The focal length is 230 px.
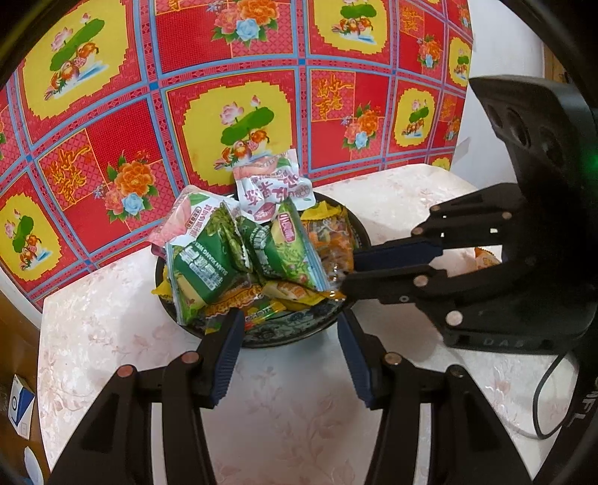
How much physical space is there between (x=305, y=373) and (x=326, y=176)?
0.247 metres

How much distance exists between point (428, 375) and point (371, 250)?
8.8cm

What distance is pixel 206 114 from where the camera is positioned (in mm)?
174

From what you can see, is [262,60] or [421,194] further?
[421,194]

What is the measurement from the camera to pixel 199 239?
123 mm

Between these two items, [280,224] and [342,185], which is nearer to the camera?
[280,224]

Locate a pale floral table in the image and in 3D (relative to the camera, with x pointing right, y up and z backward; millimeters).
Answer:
(284, 410), at (-3, -89, -108)

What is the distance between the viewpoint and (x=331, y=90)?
0.688 feet

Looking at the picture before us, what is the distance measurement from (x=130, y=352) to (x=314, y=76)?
0.310 metres

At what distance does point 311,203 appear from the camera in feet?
0.637

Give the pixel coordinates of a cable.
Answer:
[535, 410]

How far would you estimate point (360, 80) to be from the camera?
21.1 cm

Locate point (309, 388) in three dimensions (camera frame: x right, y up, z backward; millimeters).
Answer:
(12, -79, -118)

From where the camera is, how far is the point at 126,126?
141mm

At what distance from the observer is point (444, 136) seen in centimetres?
35.4

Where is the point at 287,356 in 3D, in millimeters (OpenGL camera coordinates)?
(-2, -63, -133)

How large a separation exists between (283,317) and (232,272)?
1.67 inches

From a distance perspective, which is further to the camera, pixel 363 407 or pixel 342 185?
pixel 342 185

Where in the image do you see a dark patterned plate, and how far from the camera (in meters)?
[299,325], 0.132 meters

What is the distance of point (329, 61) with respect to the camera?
0.598ft
